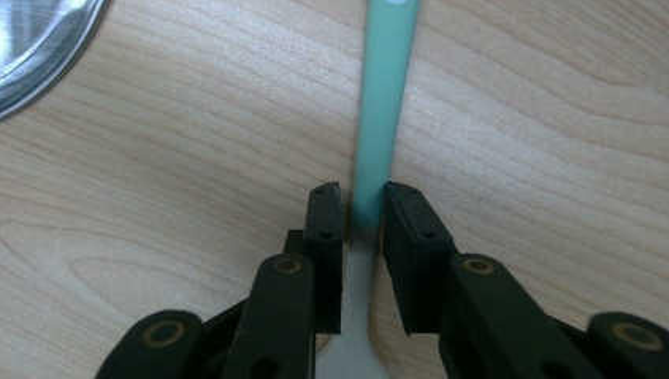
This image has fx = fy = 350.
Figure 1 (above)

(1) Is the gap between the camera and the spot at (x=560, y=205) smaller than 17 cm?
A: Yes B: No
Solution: A
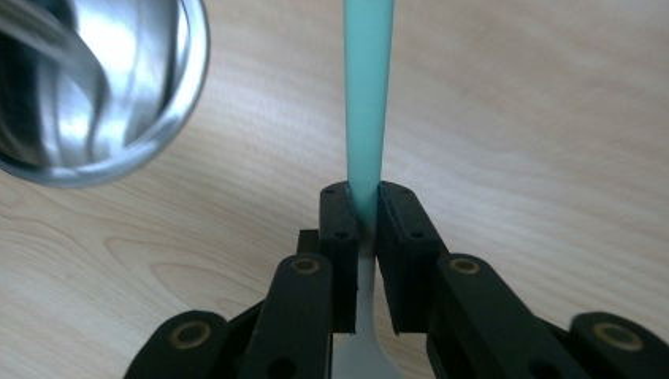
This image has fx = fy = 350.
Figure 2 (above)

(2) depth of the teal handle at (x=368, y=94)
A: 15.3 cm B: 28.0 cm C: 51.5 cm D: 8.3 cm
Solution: D
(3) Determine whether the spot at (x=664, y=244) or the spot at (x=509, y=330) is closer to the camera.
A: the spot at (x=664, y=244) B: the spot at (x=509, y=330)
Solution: B
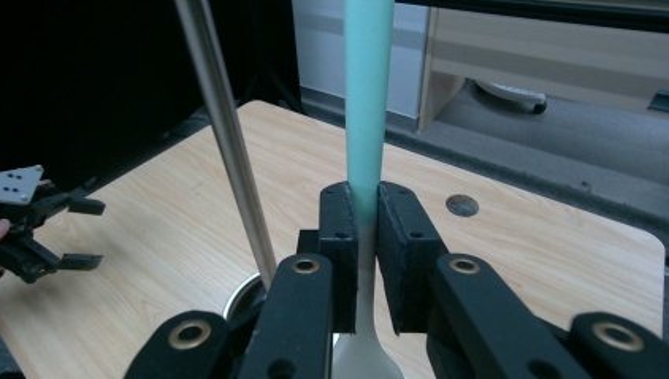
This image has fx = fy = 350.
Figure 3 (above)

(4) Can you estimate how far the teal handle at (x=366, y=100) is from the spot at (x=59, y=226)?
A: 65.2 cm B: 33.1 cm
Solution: A
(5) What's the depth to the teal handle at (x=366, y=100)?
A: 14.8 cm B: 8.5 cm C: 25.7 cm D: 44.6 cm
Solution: B
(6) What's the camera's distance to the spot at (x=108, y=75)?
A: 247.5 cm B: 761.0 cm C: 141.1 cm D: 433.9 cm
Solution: C
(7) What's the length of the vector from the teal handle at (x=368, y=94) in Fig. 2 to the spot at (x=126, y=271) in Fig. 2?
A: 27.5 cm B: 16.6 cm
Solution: B
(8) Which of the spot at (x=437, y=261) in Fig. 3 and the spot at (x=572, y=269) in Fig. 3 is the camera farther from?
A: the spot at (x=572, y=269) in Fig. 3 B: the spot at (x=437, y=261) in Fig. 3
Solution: A
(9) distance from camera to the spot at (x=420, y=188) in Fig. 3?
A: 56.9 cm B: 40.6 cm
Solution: A
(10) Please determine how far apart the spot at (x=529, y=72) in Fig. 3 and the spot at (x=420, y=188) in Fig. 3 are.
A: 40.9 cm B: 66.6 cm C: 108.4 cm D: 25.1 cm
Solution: C
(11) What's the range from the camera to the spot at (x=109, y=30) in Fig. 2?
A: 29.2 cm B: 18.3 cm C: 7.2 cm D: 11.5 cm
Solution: B
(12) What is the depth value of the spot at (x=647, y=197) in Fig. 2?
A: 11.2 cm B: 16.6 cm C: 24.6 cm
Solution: B
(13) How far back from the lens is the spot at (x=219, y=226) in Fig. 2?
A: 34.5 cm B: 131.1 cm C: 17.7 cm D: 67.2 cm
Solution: C
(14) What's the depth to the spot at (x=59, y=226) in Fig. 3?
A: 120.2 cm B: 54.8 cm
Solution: B
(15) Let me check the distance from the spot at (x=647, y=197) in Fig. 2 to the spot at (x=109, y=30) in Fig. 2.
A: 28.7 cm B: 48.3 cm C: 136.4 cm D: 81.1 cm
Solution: A
